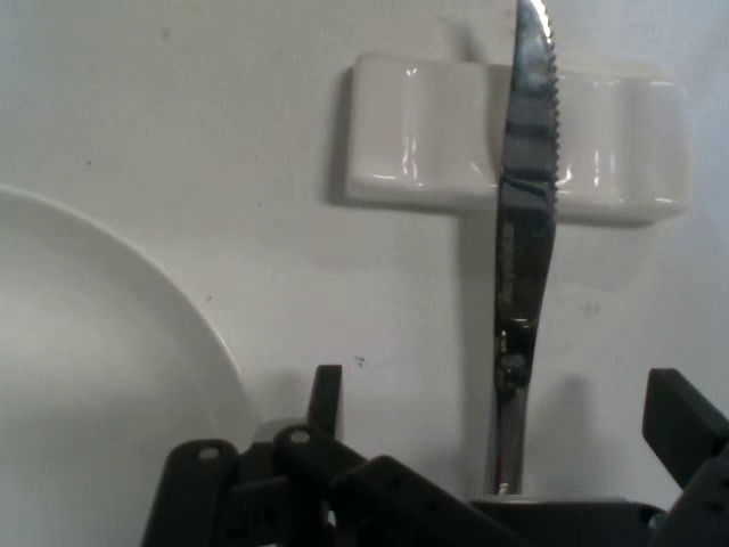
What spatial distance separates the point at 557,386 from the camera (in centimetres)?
21.3

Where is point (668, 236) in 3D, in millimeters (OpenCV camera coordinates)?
(95, -11, 219)

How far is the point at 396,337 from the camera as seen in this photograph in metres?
0.21

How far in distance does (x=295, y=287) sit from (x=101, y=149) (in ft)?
0.23

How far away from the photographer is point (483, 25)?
8.61 inches

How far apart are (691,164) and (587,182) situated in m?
0.03

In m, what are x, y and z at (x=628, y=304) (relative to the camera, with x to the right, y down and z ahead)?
(0.082, 0.010, 0.216)

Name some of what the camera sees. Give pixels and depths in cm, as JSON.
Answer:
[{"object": "knife", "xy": [519, 285], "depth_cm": 20.6}]

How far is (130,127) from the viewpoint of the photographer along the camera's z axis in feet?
0.68

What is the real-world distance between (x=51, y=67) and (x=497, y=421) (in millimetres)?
169

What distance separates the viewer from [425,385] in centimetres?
21.0

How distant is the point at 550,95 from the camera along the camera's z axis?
0.20 metres

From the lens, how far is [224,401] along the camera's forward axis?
0.19 metres

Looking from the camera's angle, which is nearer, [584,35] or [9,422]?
[9,422]

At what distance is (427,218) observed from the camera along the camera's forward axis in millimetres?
213

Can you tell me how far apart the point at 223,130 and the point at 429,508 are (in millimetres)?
144
